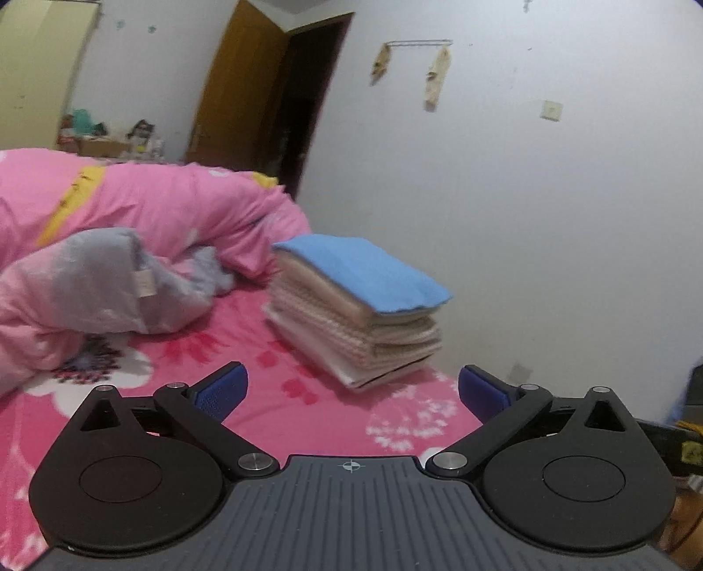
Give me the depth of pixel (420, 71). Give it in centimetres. 139.9
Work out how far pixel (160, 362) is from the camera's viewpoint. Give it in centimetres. 45.0
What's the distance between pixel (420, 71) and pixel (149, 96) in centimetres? 182.8
